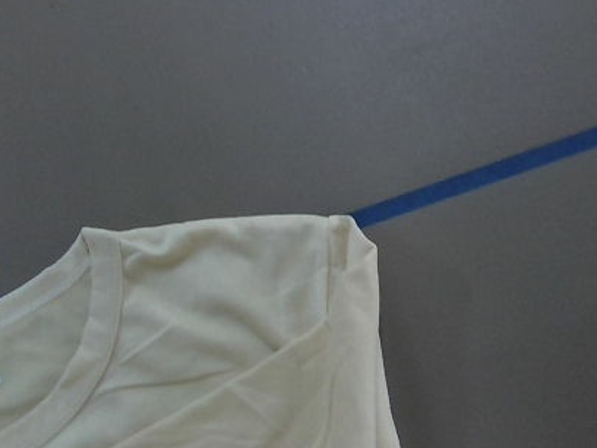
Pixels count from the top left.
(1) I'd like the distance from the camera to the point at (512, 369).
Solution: That's 33 cm.
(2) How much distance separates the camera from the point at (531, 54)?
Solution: The camera is 36 cm from the point at (531, 54).
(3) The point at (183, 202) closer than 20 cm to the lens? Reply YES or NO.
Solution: NO
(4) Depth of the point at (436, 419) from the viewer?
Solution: 33 cm from the camera.
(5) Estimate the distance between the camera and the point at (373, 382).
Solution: About 32 cm from the camera.
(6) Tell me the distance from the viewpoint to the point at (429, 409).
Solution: It's about 33 cm away.
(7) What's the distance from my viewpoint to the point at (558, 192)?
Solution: The camera is 34 cm from the point at (558, 192).
